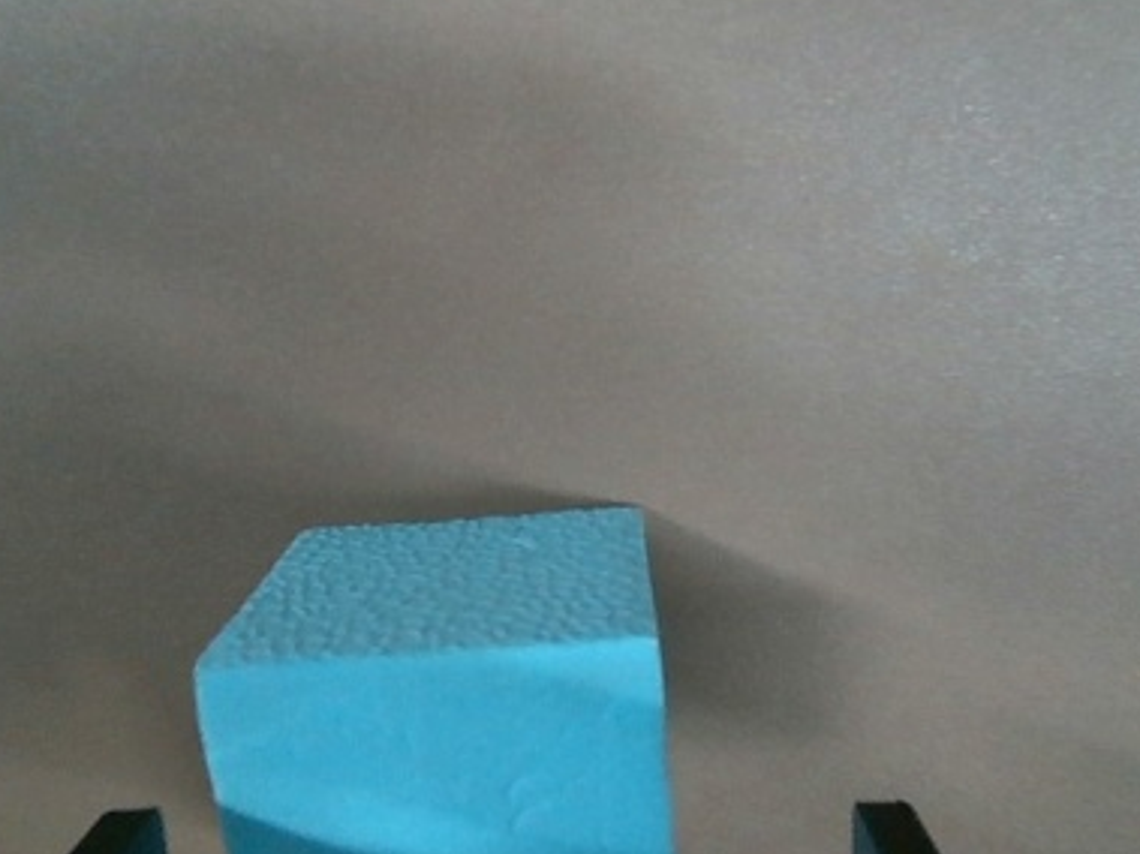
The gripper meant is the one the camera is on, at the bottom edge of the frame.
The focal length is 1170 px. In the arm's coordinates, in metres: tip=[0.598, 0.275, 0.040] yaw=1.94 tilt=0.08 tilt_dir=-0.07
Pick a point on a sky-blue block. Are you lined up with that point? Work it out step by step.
Sky-blue block: pixel (449, 846)
Spot straight below the gripper: (514, 822)
Gap right in the picture ≈ -0.006 m
Gap up in the picture ≈ 0.010 m (as if seen from straight overhead; perspective puts the point's pixel below the landing spot)
Picture right, in the arm's axes = (cos(yaw), sin(yaw)) = (cos(1.94), sin(1.94)) = (-0.361, 0.933)
Picture up, in the arm's axes = (-sin(yaw), cos(yaw)) = (-0.933, -0.361)
Move = gap right · picture right + gap up · picture up = -0.006 · (-0.361, 0.933) + 0.010 · (-0.933, -0.361) = (-0.007, -0.009) m
New position = tip + move = (0.598, 0.275) + (-0.007, -0.009) = (0.591, 0.266) m
Distance to move = √((-0.007)² + (-0.009)²) = 0.011 m
Lined up (within 0.02 m)? 0.011 < 0.02, so yes
